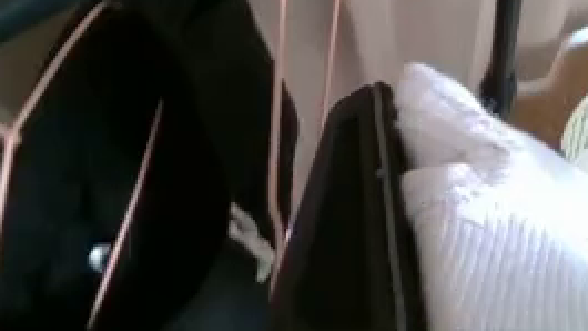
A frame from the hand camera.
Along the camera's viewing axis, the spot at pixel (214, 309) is 56.0 cm out.
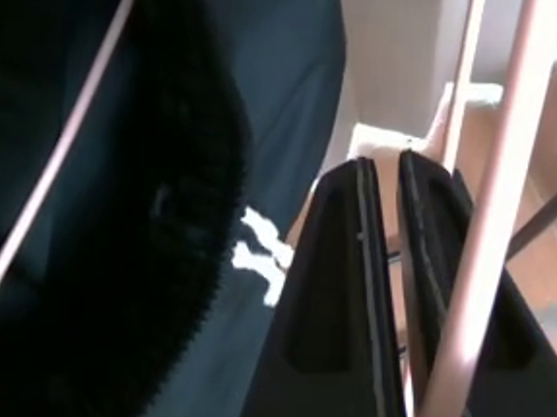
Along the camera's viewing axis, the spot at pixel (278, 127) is 32.7 cm out.
